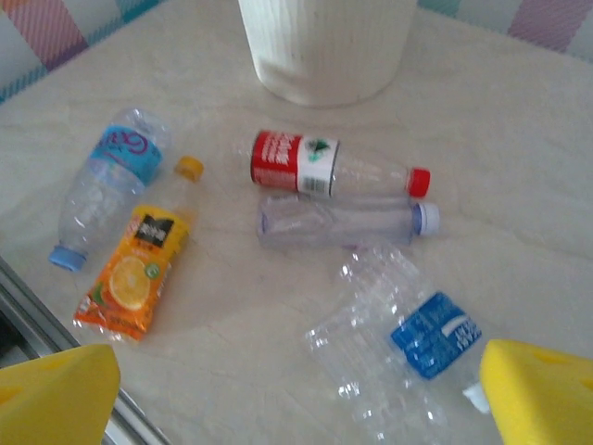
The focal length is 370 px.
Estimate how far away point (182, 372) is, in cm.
34.0
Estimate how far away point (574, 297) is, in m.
0.352
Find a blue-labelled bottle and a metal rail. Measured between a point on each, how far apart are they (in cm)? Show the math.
Blue-labelled bottle: pixel (107, 184), depth ~ 39.1 cm
Metal rail: pixel (18, 307), depth ~ 38.5 cm
Offset in the image plane ~ 16.1 cm
Depth offset = 39.1 - 38.5 = 0.6 cm
Total distance = sqrt(offset in the image plane**2 + depth offset**2) = sqrt(16.1**2 + 0.6**2) = 16.1 cm
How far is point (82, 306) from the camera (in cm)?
32.0
